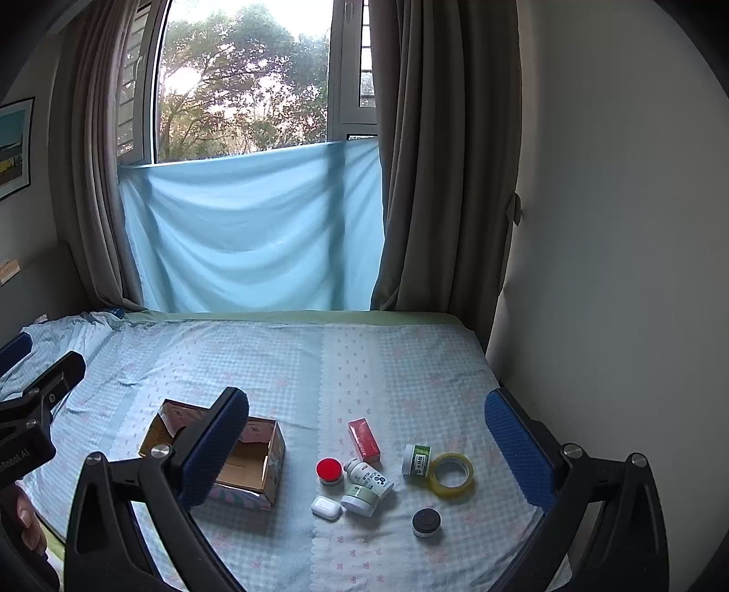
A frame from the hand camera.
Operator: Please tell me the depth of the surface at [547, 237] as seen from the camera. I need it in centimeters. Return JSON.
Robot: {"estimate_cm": 68.6}
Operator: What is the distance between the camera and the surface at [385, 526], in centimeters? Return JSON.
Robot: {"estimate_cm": 42.5}
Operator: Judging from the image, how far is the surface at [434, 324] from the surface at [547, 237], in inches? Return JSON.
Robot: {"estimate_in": 19.5}
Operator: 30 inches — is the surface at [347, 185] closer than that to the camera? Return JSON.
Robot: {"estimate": false}
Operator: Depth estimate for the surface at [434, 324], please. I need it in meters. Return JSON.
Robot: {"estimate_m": 0.975}
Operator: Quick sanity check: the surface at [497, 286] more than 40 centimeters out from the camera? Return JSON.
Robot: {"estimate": true}
